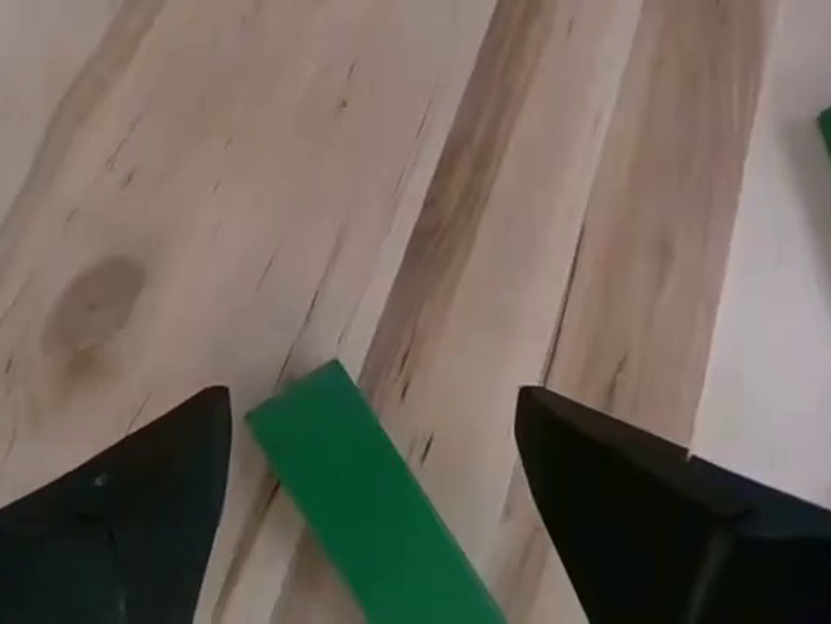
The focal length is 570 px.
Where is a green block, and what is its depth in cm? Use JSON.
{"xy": [397, 555], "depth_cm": 11.5}
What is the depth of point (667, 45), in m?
0.176
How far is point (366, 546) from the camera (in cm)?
11.5
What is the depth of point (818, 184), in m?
0.171
